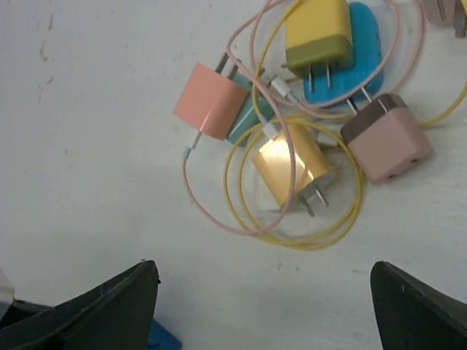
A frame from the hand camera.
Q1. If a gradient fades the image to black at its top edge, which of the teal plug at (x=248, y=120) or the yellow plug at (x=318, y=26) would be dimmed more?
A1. the yellow plug

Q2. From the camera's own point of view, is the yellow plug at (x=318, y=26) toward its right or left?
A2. right

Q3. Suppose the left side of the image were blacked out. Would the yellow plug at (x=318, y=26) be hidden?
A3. no

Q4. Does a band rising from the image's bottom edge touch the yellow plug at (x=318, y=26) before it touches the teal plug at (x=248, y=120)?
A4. no

